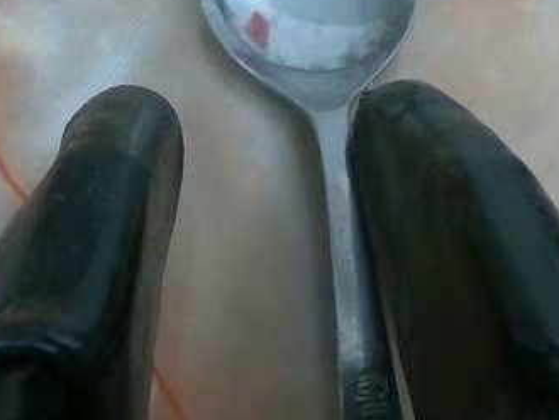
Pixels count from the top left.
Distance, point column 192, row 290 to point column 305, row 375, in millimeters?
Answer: 21 mm
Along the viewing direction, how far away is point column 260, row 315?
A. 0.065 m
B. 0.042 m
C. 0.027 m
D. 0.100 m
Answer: D.
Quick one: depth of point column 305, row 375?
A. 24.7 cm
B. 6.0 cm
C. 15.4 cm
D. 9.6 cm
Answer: D.
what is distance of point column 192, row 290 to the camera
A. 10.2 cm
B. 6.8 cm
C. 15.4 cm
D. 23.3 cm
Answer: A.
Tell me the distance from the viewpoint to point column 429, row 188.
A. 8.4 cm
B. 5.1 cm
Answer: A.
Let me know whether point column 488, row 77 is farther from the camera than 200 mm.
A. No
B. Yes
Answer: A.
